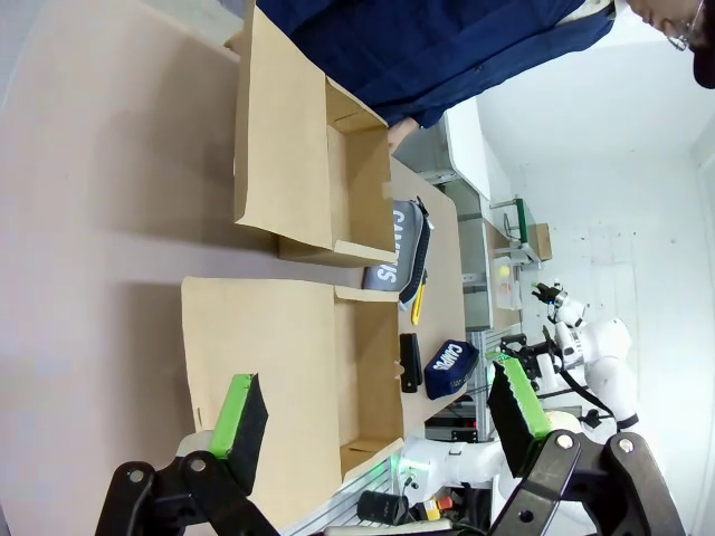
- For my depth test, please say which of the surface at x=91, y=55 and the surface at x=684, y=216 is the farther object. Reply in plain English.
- Of the surface at x=91, y=55 and the surface at x=684, y=216, the one sitting further away is the surface at x=684, y=216.
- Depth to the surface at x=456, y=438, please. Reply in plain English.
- The scene depth at the surface at x=456, y=438 is 198.4 centimeters.
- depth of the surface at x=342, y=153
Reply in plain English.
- The camera sees the surface at x=342, y=153 at a depth of 68.3 centimeters.
